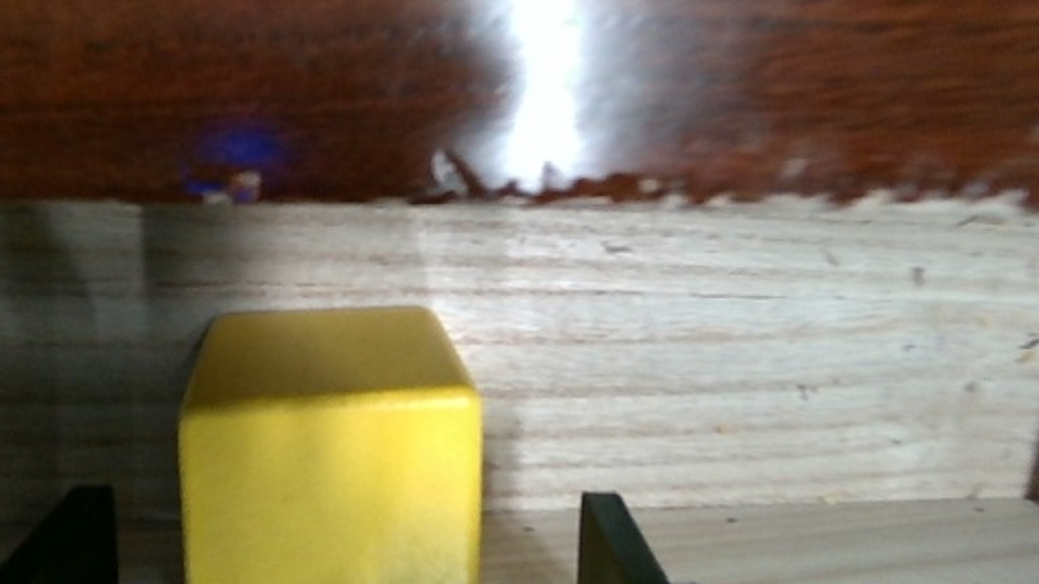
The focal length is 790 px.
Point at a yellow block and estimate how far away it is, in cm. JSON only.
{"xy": [327, 423], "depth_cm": 12.7}
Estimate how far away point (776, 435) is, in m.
0.20
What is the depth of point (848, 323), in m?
0.19
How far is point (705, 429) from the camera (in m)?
0.19
